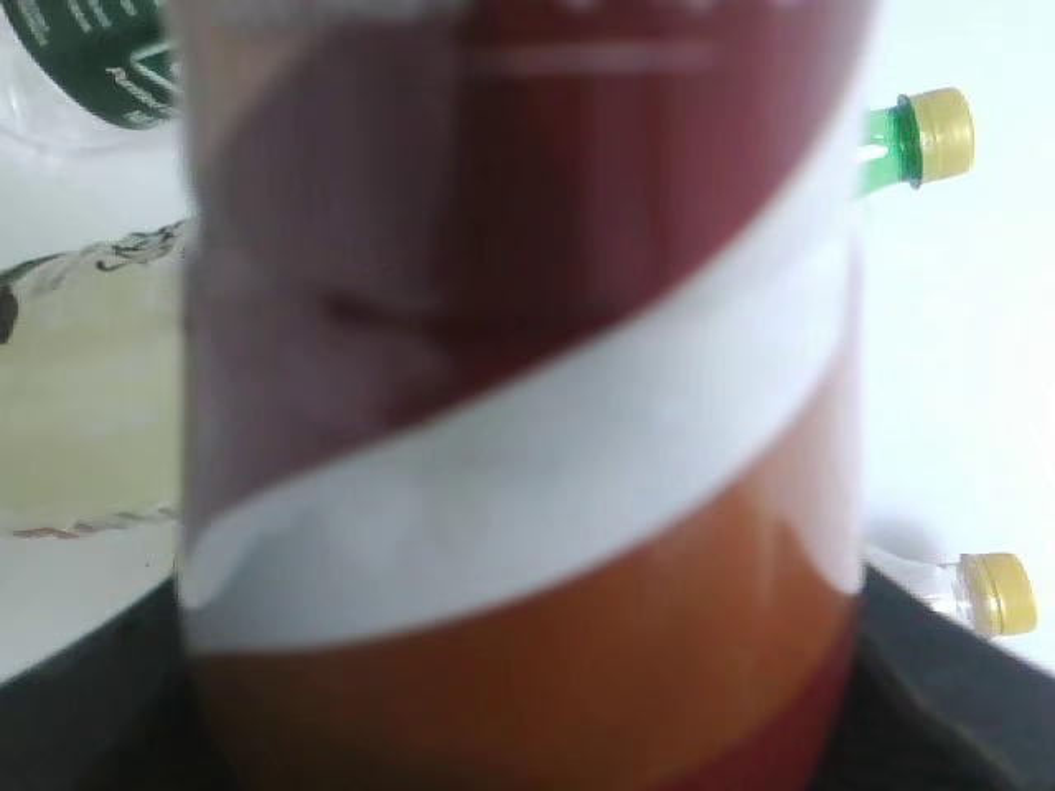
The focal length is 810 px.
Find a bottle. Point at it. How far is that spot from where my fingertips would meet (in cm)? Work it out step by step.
Where the fingertips would meet: at (523, 535), depth ≈ 12.1 cm
Bottle: at (920, 139), depth ≈ 18.0 cm
Ahead = object depth − fingertip depth = 18.0 − 12.1 = 5.9 cm
Right of the fingertips ≈ 8.7 cm
Down from the fingertips ≈ -7.6 cm
Straight-line distance = √(ahead² + right² + down²) = √(5.9² + 8.7² + (-7.6)²) = 13.0 cm
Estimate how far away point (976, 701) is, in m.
0.065
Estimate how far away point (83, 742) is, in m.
0.061
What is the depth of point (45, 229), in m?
0.149
